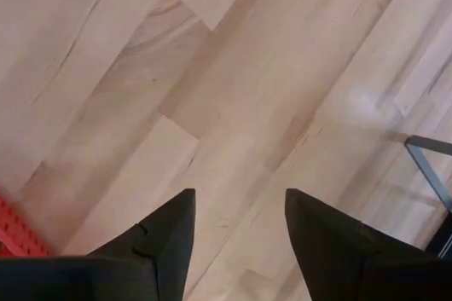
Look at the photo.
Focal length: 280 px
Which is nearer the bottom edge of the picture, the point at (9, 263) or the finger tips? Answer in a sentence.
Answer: The point at (9, 263) is nearer the bottom of the picture than the finger tips.
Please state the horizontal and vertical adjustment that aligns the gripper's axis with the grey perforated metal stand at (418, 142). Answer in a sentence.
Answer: The gripper should go 26.1 centimetres right and 6.4 centimetres down.
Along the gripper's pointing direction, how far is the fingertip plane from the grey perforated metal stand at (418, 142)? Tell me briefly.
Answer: Around 26.0 centimetres to go.
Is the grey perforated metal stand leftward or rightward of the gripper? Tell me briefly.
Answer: From what I can see, right.
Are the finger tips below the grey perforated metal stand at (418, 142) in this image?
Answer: Yes.
